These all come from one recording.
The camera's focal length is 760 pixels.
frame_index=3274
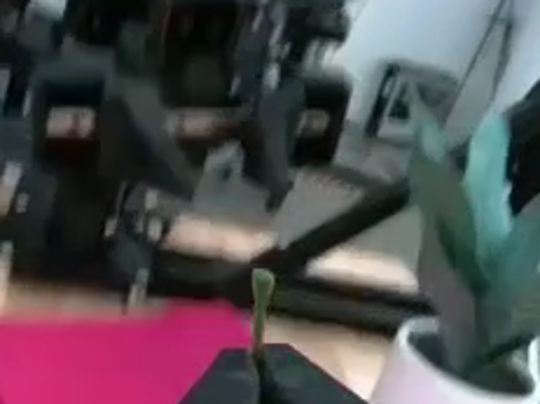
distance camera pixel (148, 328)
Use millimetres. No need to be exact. 543
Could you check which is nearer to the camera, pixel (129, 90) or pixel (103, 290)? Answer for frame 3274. pixel (129, 90)
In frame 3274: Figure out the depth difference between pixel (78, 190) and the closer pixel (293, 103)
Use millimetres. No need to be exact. 133
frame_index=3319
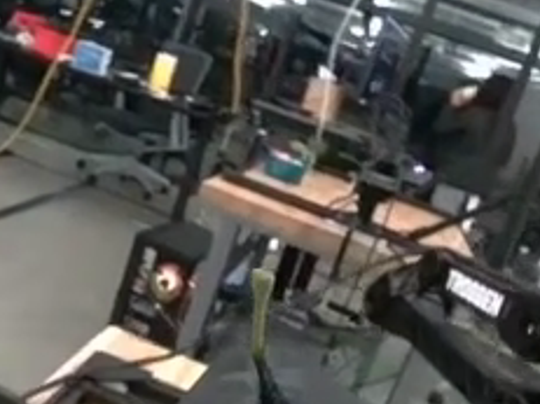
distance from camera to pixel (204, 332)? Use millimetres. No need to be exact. 2064
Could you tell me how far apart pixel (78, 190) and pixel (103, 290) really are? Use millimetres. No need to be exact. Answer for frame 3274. 85
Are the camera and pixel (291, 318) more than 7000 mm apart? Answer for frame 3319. no
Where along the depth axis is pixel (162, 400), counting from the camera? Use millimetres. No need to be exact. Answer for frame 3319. 703
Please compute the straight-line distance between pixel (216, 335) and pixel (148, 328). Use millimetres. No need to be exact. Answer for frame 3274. 54
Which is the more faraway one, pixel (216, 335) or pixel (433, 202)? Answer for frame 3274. pixel (216, 335)
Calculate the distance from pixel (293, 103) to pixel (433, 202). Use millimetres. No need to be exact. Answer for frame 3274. 101
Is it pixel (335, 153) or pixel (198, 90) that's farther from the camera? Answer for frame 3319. pixel (198, 90)
